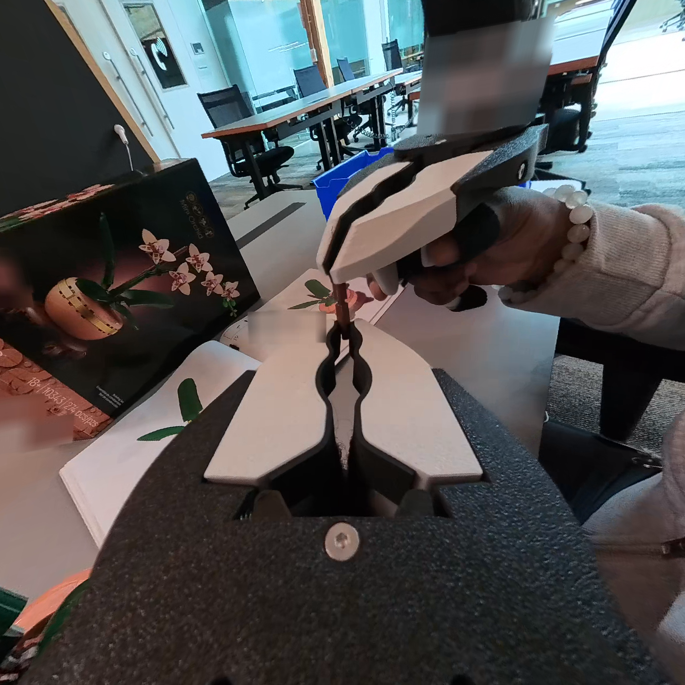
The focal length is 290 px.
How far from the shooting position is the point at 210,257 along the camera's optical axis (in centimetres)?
35.6

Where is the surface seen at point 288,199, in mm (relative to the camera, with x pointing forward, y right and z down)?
(797, -150, -396)

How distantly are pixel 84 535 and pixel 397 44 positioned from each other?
21.394ft

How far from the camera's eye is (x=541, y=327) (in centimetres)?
29.2

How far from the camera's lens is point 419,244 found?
4.56 inches

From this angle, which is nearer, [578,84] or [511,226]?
[511,226]

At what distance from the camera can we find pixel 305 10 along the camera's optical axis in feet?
11.129

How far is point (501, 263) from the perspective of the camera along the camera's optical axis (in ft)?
0.630

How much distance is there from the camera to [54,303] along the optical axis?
25.0 cm

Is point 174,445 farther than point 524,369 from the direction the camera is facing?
No

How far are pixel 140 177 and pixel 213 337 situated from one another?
0.192m

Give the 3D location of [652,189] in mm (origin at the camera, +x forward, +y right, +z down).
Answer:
(1793, 1936, -954)

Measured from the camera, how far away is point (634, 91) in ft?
10.822

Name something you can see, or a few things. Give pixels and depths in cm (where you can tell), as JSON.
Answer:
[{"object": "blue plastic bin", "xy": [341, 181]}, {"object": "open white instruction booklet", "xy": [155, 437], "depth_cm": 28.7}, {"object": "thin reddish-brown Lego stem rod", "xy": [341, 309], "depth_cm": 12.2}]

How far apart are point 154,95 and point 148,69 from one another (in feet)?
0.892

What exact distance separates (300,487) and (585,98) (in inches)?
87.82

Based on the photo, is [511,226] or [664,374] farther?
[664,374]

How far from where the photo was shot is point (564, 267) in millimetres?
194
